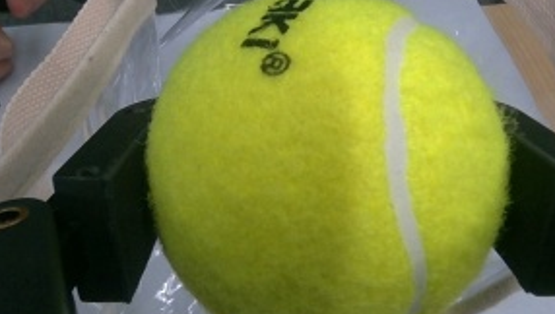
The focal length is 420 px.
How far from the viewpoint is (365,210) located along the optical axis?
0.064m

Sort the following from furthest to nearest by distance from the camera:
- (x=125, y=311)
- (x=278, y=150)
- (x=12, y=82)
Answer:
(x=12, y=82)
(x=125, y=311)
(x=278, y=150)

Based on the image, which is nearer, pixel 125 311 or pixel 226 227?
pixel 226 227

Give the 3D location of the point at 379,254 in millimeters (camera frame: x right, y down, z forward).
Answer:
(16, 15, 66)

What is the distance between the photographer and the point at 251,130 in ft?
0.217

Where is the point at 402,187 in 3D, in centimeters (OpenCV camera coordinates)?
(1.9, 0.5, 6.5)

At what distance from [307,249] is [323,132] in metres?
0.018

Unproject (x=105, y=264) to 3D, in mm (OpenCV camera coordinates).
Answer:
(-31, 19, 76)

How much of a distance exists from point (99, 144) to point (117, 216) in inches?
0.66

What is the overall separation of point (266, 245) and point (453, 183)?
0.032 m

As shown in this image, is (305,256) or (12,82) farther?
(12,82)

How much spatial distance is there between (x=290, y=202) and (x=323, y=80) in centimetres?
2.0

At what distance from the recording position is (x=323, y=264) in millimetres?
67

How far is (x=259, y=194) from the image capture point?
6.6 centimetres

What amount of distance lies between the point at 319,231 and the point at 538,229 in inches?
1.73

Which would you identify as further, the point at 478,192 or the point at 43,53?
the point at 43,53

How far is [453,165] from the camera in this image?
0.068 meters

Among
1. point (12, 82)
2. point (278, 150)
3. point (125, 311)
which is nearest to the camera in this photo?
point (278, 150)

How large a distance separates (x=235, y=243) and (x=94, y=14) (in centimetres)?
12.9

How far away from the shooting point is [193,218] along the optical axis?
72mm

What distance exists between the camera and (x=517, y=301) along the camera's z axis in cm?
29.6

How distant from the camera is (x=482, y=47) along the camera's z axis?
398 millimetres

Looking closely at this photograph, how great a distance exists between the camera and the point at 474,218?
72mm
